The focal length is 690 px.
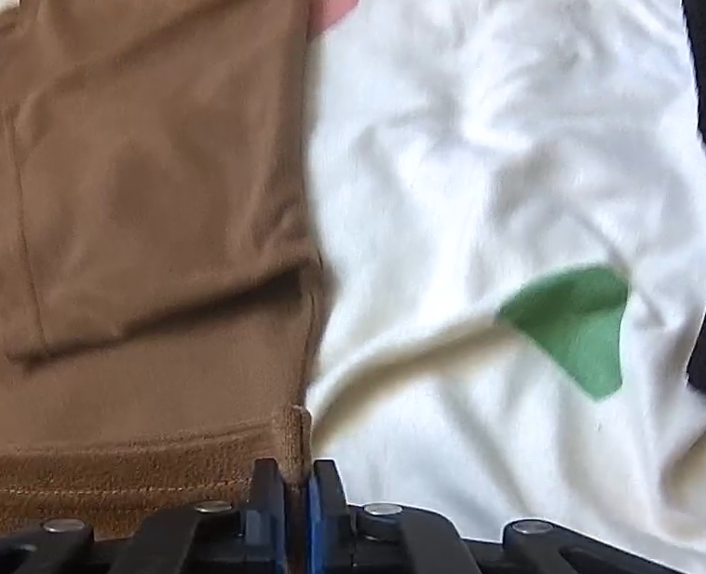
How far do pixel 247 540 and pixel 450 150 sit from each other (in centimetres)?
21.0

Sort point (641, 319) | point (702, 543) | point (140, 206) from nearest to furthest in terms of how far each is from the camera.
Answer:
point (702, 543) → point (641, 319) → point (140, 206)

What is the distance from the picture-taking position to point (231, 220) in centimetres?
27.1

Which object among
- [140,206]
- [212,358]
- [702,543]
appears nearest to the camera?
[702,543]

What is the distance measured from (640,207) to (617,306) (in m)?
0.05

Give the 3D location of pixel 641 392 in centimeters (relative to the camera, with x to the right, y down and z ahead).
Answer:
(8.9, 3.2, 19.9)

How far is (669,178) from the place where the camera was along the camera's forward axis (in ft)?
0.82

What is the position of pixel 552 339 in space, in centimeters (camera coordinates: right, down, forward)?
(6.6, 1.7, 22.0)

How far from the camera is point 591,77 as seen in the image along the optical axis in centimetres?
28.8

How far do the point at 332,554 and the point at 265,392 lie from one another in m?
0.13

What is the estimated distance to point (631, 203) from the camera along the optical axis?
0.810 feet

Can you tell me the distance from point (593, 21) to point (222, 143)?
18.8 cm

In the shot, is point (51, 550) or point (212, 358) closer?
point (51, 550)

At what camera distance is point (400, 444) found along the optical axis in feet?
0.69

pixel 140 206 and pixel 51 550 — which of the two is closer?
pixel 51 550

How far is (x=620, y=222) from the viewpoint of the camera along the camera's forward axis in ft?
0.80

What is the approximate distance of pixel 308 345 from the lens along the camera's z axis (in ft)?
0.77

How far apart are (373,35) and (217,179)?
0.371 feet

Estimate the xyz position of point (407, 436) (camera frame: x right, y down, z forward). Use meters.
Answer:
(0.017, 0.046, 0.211)

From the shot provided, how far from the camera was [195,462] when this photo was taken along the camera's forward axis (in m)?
0.15

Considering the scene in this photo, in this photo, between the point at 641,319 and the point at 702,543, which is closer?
the point at 702,543

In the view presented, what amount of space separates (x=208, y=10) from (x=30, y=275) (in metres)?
0.18

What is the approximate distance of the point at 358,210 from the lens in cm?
26.8
